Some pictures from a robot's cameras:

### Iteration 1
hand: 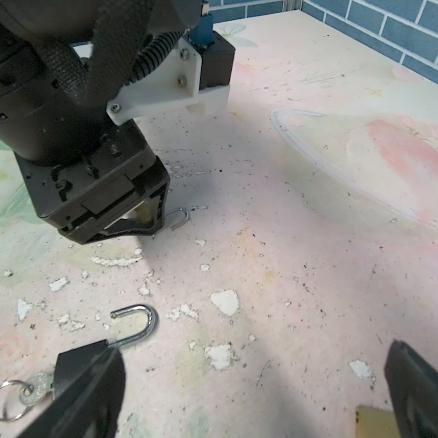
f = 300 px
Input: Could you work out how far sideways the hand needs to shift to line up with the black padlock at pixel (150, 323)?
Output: left 6.8 centimetres

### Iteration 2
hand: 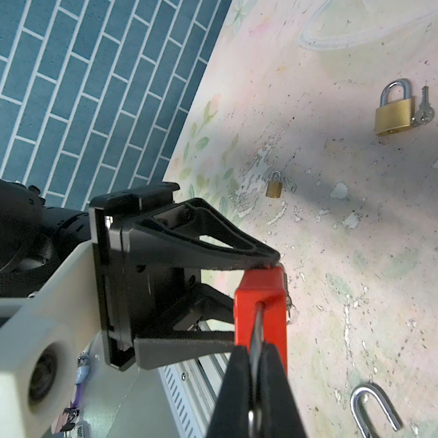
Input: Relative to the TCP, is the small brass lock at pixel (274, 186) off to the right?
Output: yes

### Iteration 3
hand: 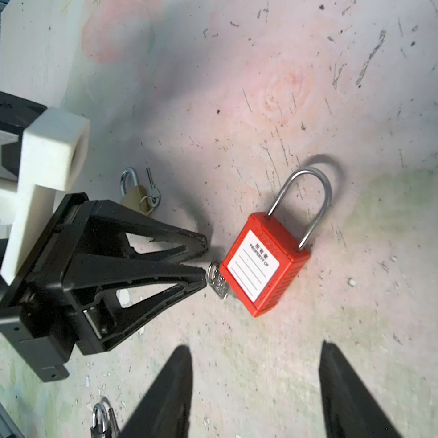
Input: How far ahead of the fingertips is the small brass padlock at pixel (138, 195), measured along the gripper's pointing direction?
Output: 18.2 centimetres

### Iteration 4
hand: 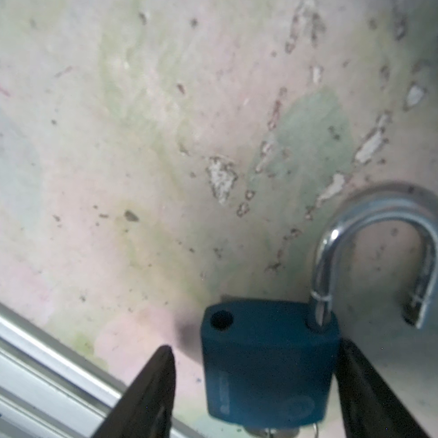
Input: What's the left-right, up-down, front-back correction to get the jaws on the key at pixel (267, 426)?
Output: right 0.6 centimetres / down 1.2 centimetres / back 1.2 centimetres
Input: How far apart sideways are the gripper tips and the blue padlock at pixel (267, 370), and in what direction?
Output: right 0.5 centimetres

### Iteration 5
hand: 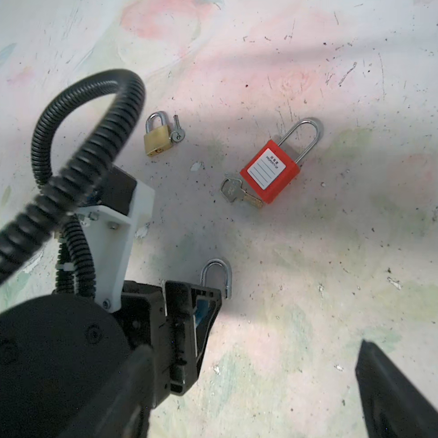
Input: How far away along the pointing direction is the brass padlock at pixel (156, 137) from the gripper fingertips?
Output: 29.3 centimetres

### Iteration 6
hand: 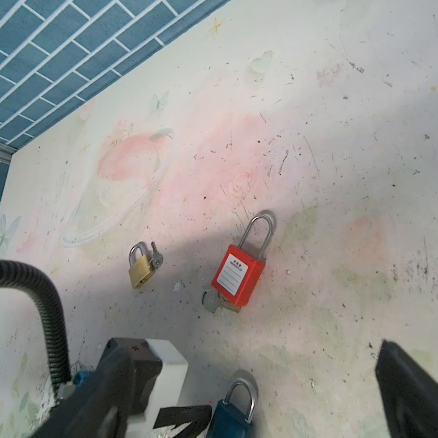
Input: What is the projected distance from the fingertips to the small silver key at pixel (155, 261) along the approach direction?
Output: 24.8 centimetres
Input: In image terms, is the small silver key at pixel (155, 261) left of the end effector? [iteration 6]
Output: yes
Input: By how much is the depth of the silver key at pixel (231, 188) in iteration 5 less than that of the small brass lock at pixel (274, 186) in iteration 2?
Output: 8.2 centimetres
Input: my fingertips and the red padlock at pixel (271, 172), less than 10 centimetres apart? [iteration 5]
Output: no
